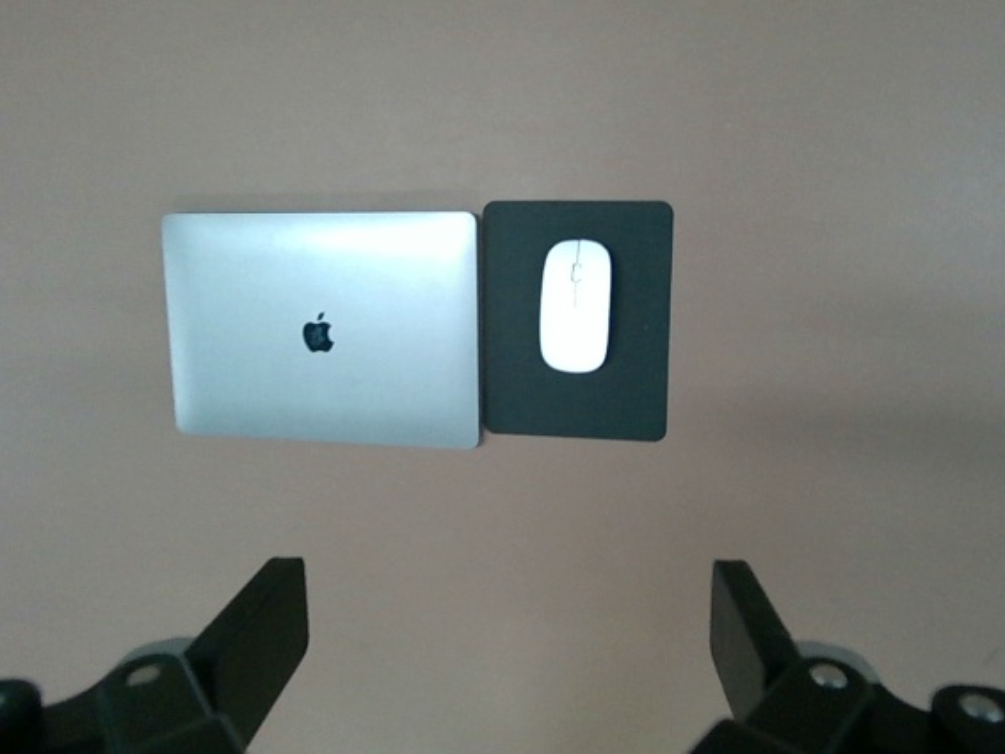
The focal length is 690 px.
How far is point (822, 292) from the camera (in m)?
0.572
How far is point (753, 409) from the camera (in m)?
0.592
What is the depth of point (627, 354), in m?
0.602
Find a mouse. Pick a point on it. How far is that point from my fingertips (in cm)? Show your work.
Where the fingertips would meet: at (508, 595), depth ≈ 16.4 cm
Mouse: at (575, 306), depth ≈ 59.4 cm
Forward = object depth − fingertip depth = 59.4 − 16.4 = 43.0 cm
Right of the fingertips ≈ 3.1 cm
Down from the fingertips ≈ -8.6 cm
Straight-line distance = √(forward² + right² + down²) = √(43.0² + 3.1² + (-8.6)²) = 44.0 cm
